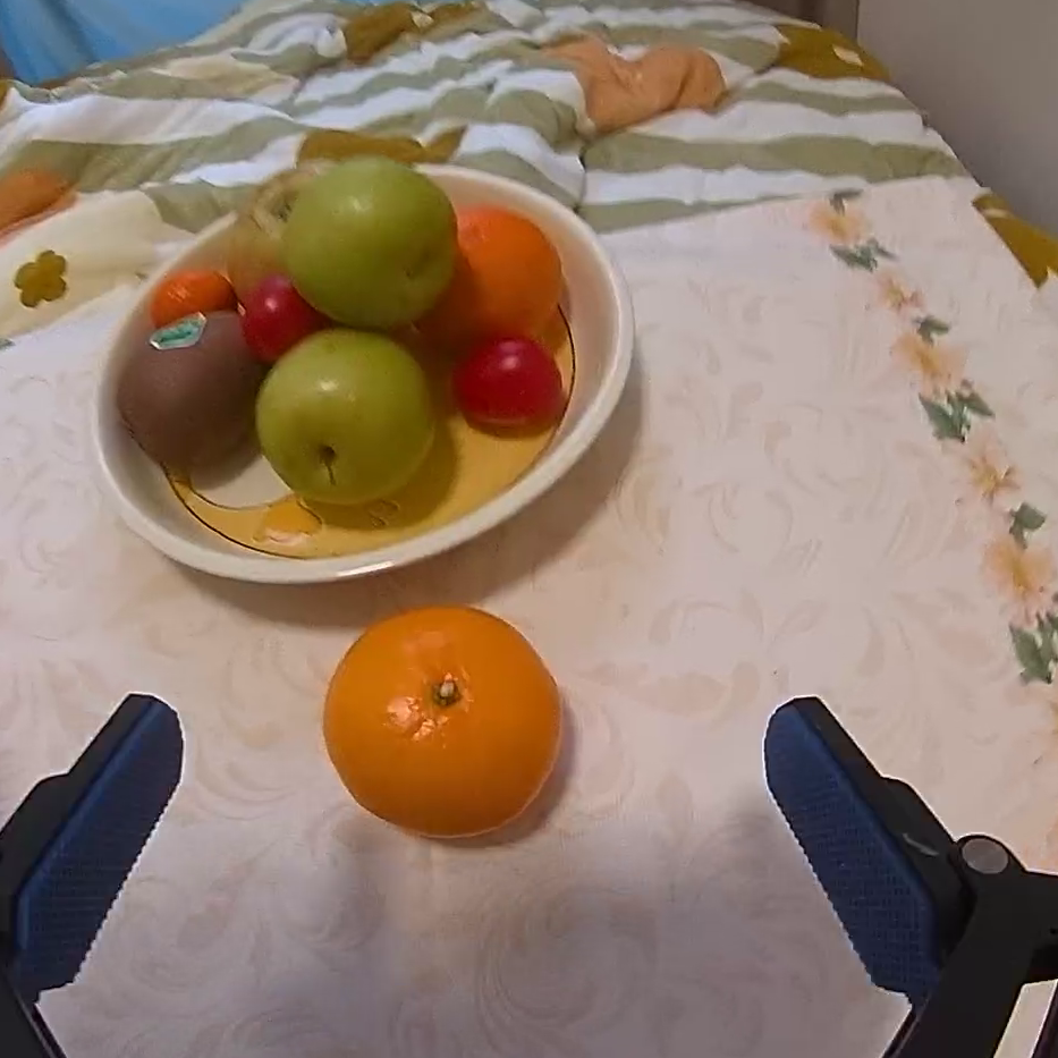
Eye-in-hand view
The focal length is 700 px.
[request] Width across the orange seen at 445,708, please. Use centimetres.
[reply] about 5.6 centimetres
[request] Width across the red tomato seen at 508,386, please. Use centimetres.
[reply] about 3.5 centimetres
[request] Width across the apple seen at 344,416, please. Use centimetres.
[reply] about 5.3 centimetres
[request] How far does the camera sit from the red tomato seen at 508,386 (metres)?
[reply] about 0.222 metres
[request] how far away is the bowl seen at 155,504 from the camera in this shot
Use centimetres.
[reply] about 22.0 centimetres
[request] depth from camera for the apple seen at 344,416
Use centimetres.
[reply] about 19.3 centimetres
